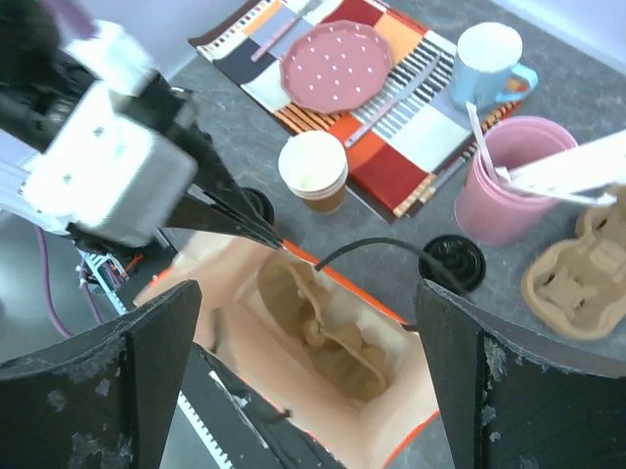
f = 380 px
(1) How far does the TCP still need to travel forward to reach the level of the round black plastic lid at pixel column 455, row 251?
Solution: approximately 0.244 metres
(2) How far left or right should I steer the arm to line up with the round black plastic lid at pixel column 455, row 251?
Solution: right by 0.204 metres
